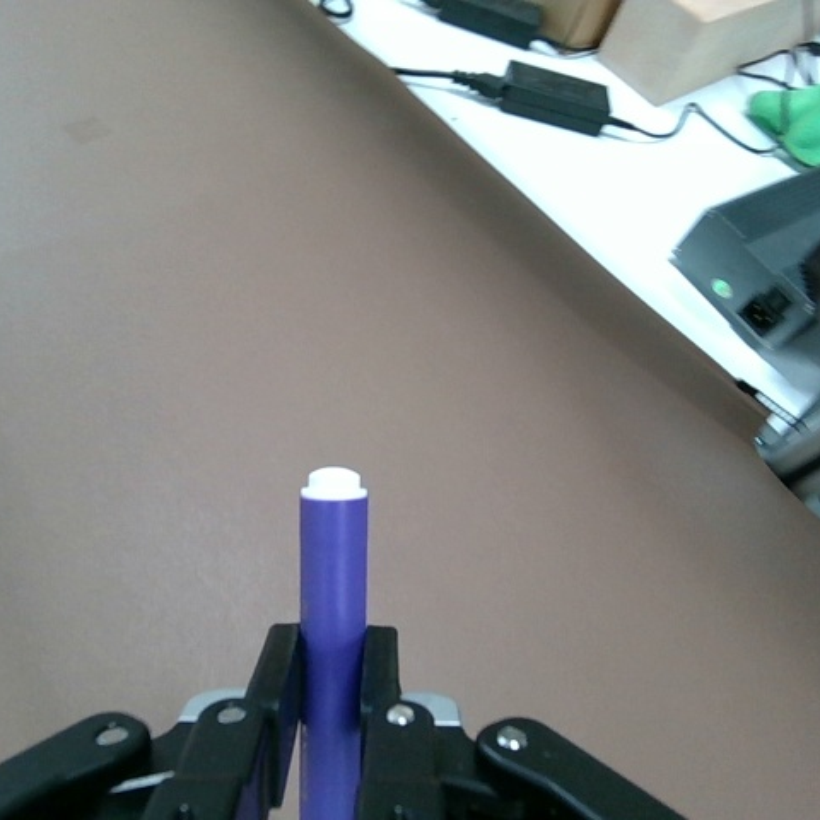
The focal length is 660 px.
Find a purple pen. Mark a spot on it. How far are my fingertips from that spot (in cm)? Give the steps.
Where the fingertips would meet: at (331, 667), depth ≈ 16.4 cm
Purple pen: at (330, 499), depth ≈ 14.9 cm
Ahead = object depth − fingertip depth = 14.9 − 16.4 = -1.5 cm
Right of the fingertips ≈ 0.1 cm
Down from the fingertips ≈ -4.4 cm
Straight-line distance = √(ahead² + right² + down²) = √((-1.5)² + 0.1² + (-4.4)²) = 4.6 cm
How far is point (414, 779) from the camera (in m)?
0.094
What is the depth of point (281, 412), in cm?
40.4
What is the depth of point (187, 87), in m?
0.542
